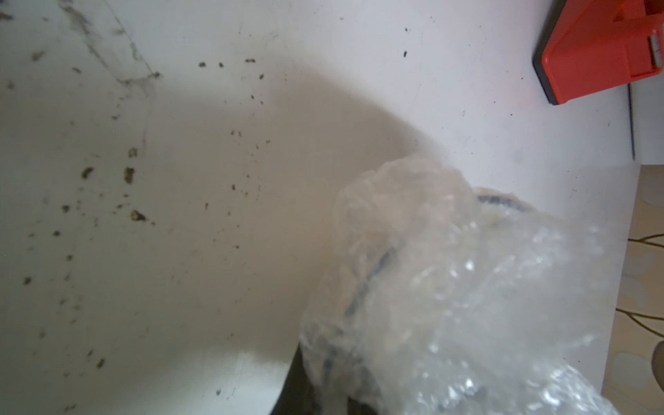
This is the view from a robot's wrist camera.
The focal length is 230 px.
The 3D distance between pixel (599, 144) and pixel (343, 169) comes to 41.2 centimetres.
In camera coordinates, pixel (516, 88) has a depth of 19.5 centimetres.
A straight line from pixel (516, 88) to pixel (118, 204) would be 27.2 centimetres long.
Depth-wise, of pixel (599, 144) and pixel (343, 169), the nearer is pixel (343, 169).
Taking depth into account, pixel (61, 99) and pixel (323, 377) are 10.9 centimetres apart.
